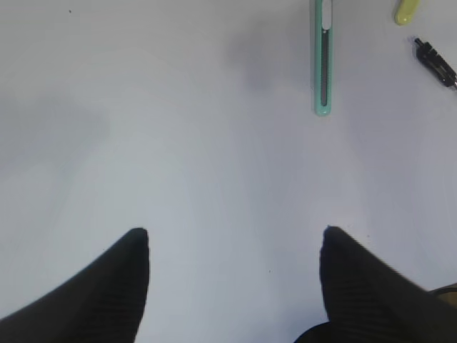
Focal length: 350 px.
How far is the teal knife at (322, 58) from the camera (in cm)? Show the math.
Real size ≈ 1.7 cm
Opposite edges: (315, 58), (332, 58)
Size in pixels = 332 - 315 = 17 px
Distance = focal length * real size / size in pixels = 350 * 1.7 / 17 = 35.0 cm
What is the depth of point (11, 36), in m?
0.32
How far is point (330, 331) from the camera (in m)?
0.36
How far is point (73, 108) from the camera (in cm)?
32.8
